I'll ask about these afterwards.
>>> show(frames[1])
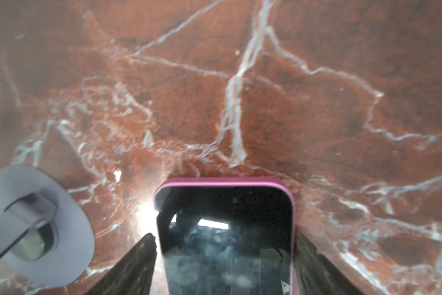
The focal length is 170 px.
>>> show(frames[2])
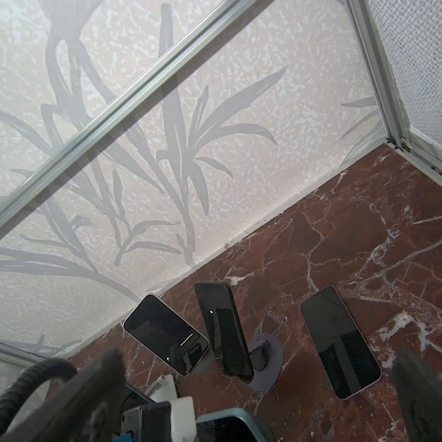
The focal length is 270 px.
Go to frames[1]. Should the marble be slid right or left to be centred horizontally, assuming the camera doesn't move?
left

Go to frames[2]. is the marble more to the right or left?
right

